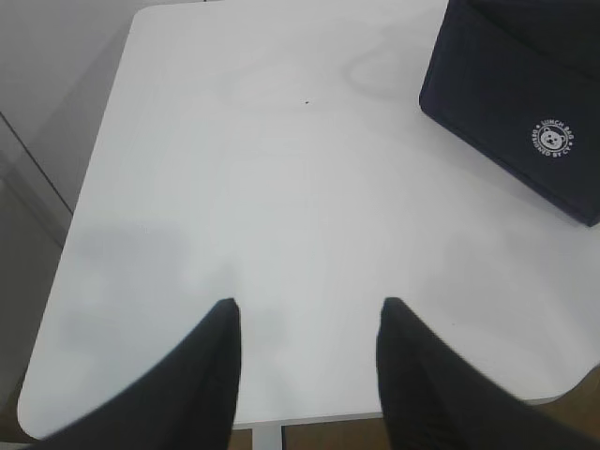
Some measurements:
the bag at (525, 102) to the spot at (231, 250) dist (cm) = 26
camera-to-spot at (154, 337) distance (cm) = 34
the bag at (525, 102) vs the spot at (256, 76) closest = bag at (525, 102)
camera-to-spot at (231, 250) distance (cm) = 38
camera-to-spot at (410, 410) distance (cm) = 9
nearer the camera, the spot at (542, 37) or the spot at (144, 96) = spot at (542, 37)
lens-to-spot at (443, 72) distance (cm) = 41
